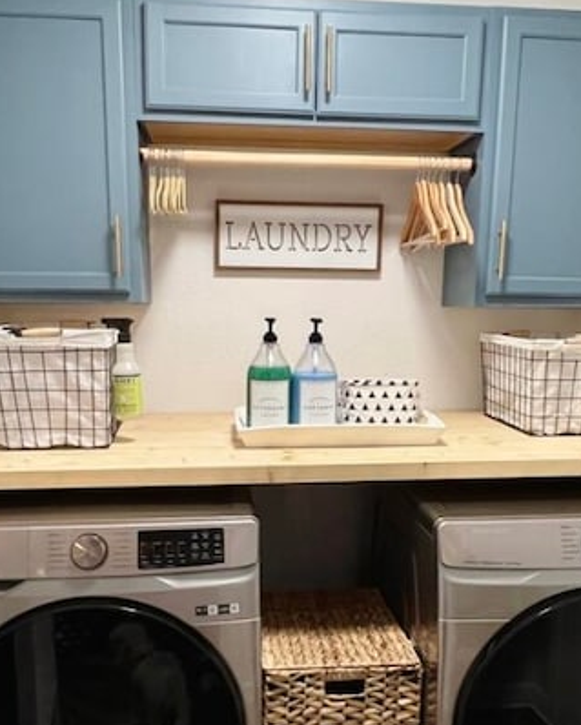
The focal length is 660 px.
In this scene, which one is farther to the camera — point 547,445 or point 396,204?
point 396,204

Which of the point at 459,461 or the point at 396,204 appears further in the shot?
the point at 396,204

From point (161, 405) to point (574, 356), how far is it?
4.12ft

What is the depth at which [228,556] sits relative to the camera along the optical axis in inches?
55.4

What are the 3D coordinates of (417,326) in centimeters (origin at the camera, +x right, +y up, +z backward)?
(43, 11, -221)

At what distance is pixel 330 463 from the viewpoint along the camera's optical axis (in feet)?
4.85

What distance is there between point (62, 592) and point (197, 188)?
1281 mm

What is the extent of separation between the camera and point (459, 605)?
1.43m

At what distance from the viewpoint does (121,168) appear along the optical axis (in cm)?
180

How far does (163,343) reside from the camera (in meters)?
2.15

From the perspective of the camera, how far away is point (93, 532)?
1.38 m

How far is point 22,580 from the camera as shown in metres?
1.36

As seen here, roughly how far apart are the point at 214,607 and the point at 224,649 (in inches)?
3.9

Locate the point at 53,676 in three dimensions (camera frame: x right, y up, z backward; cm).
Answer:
(-50, -67, -137)

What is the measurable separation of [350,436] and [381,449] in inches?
3.2

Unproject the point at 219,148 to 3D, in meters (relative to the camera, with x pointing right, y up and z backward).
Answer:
(-0.22, 0.64, -2.06)

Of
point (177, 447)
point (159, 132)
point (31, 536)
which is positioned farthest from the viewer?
point (159, 132)

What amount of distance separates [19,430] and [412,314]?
1270 mm

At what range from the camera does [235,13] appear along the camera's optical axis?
1.78 metres

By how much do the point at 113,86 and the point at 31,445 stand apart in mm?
949

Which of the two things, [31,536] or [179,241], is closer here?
[31,536]

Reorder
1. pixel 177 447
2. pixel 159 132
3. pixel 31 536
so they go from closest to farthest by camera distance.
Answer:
pixel 31 536 → pixel 177 447 → pixel 159 132

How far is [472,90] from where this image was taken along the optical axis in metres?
1.84
